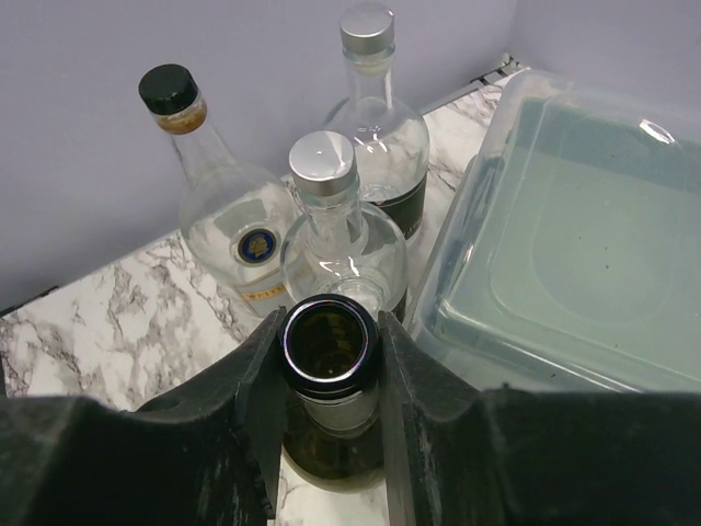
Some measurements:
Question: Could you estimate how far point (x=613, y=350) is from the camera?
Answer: 182 mm

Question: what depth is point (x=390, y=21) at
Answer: 255 mm

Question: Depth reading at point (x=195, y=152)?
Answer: 258 mm

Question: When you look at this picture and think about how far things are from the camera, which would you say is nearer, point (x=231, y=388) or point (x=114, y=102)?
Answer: point (x=231, y=388)

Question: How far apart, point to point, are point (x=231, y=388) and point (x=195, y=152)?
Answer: 209 mm

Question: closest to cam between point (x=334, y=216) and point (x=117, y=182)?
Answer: point (x=334, y=216)

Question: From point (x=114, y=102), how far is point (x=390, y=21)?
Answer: 260 mm

